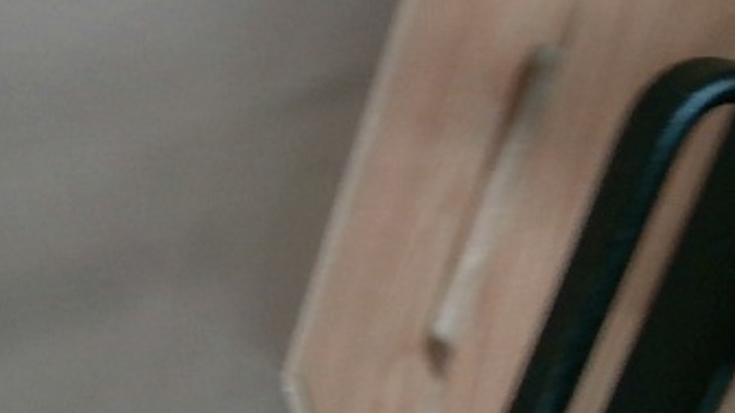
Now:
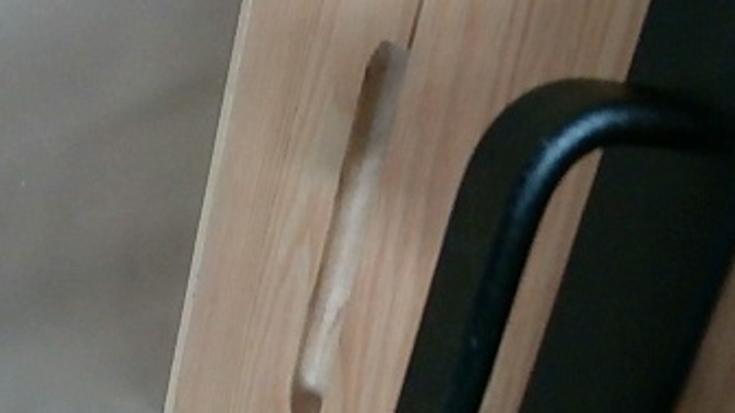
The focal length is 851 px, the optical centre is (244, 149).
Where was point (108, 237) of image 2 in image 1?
[259, 205]
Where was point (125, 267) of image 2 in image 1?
[270, 234]
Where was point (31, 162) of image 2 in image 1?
[203, 132]
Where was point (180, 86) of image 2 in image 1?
[337, 79]
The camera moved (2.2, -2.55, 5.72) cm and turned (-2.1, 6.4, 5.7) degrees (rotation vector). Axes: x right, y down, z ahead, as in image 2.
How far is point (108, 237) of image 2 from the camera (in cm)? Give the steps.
In image 1: (259, 205)
Lens distortion: small
Corrected for the turn = (259, 205) rotated by (2.1, -6.4, -5.7) degrees = (168, 177)
Shift in x = 168 − 108 = 60 px
Pixels from centre = 168 − 244 = -76 px
Depth = (focal length × move right − pixels from centre × move ahead) / shift = (851 × 2.2 − (-76) × 5.72) / 60 = (1872.2 − (-434.72)) / 60 = 2306.92 / 60 = 38.4 cm
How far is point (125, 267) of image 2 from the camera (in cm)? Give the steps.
In image 1: (270, 234)
Lens distortion: small
Corrected for the turn = (270, 234) rotated by (2.1, -6.4, -5.7) degrees = (182, 205)
Shift in y = 205 − 267 = -62 px
Pixels from centre = 205 − 149 = 56 px
Depth = (focal length × move down − pixels from centre × move ahead) / shift = (851 × (-2.55) − 56 × 5.72) / (-62) = (-2170.05 − 320.32) / (-62) = -2490.37 / (-62) = 40.2 cm
